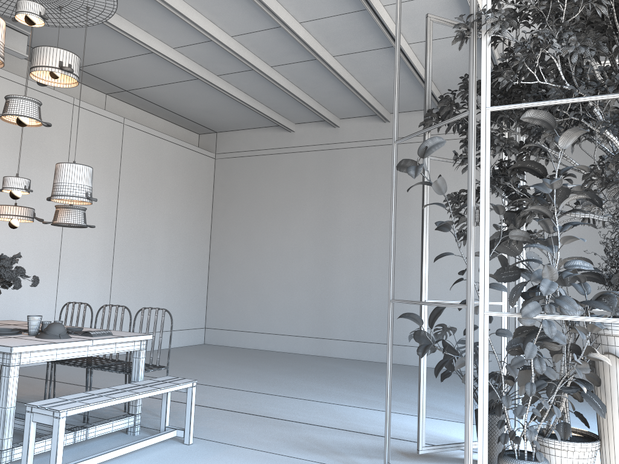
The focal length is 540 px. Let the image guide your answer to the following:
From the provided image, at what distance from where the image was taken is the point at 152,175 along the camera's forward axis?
370 inches

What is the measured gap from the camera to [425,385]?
155 inches

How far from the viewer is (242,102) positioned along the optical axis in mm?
8804

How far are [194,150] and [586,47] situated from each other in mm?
8374

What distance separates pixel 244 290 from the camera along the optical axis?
34.2ft

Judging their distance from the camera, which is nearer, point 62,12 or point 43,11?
point 43,11

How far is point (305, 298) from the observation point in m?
9.82

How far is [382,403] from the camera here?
19.2 feet

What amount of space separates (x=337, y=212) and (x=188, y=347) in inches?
147

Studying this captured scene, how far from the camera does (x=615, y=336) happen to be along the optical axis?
3.19 meters

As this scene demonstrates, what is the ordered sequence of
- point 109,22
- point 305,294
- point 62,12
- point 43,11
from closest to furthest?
point 43,11 < point 62,12 < point 109,22 < point 305,294

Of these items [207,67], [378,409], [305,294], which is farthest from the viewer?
[305,294]

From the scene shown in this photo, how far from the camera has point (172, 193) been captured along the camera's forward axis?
9.88 m

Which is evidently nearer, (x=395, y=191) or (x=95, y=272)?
(x=395, y=191)

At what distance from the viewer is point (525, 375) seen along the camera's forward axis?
3.44m

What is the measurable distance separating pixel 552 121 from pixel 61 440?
3173 millimetres

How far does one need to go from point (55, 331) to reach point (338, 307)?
20.3ft

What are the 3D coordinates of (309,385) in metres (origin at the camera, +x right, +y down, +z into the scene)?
(0.00, 1.92, 6.69)

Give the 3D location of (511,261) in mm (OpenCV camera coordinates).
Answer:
(3131, 455, 8325)

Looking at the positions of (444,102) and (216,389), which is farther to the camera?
(216,389)

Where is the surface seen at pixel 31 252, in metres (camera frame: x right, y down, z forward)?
(-3.79, 0.28, 7.30)

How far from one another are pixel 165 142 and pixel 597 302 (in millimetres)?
8181

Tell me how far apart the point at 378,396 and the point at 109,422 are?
320 centimetres
